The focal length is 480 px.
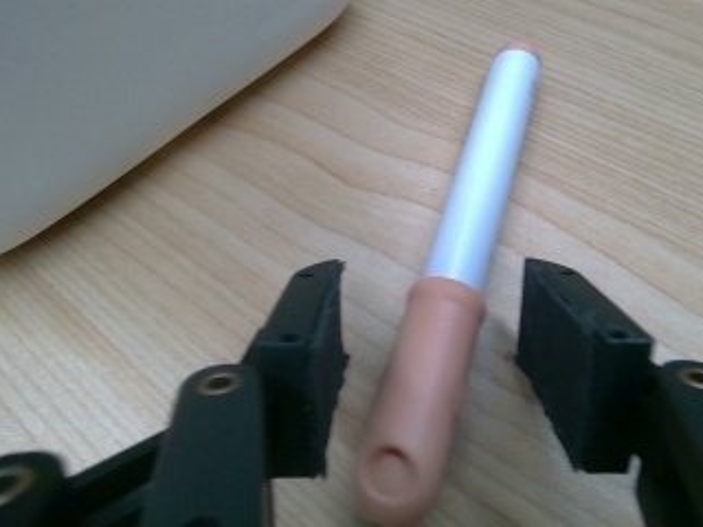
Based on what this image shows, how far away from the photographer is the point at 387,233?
123 millimetres

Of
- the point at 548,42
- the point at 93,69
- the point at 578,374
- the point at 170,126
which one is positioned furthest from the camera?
the point at 548,42

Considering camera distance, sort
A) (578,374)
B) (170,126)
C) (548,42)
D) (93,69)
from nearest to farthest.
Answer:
(578,374)
(93,69)
(170,126)
(548,42)

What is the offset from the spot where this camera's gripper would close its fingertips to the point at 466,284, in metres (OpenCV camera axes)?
(0.004, -0.004, -0.018)

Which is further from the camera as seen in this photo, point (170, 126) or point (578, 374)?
point (170, 126)

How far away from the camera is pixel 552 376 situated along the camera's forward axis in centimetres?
7.7

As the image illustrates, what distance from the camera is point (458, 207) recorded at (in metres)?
0.113

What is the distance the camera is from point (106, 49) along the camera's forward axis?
10.1 centimetres

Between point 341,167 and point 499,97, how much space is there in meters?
0.048

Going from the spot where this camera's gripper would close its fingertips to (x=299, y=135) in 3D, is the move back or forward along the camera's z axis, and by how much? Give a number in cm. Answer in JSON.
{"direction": "forward", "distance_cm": 3.1}

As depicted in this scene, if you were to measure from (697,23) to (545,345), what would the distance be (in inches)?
6.09

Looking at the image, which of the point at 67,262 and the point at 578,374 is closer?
the point at 578,374

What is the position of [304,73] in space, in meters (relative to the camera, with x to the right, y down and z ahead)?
(-0.015, -0.061, 0.156)

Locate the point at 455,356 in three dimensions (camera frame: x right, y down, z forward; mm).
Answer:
(21, 19, 94)

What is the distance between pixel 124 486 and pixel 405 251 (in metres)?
0.078

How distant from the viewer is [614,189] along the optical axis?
0.411ft

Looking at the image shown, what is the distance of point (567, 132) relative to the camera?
0.137 metres

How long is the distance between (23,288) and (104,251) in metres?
0.020

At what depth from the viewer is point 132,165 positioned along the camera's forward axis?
0.126 m

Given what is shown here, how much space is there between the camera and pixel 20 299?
0.122 metres

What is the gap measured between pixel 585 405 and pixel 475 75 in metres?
0.118

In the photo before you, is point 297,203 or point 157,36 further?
point 297,203

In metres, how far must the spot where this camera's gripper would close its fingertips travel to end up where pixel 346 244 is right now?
0.026

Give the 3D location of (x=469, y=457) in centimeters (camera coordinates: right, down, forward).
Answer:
(2.4, 4.0, 9.5)

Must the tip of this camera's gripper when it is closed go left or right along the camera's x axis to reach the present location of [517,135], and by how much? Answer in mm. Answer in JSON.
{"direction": "right", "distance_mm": 26}

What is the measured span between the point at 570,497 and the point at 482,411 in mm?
23

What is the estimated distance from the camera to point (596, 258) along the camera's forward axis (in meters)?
0.116
